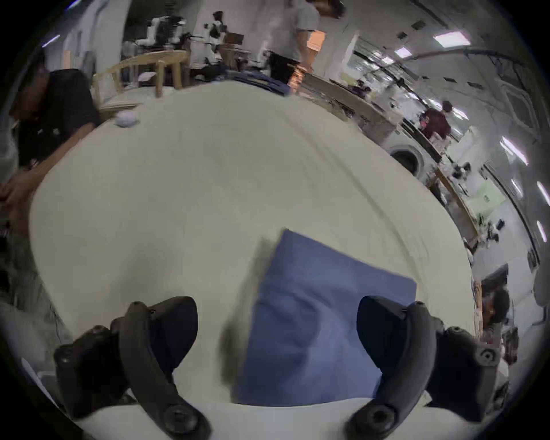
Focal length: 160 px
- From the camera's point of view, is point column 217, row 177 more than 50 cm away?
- No.
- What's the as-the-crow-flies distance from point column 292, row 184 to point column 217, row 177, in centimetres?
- Approximately 11.4 cm.
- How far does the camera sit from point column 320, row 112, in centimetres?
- Approximately 65.6 cm.
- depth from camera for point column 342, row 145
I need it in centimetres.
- Approximately 44.8 cm.
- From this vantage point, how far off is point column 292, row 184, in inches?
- Approximately 9.9 in.
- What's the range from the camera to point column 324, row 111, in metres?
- Approximately 0.714 m.
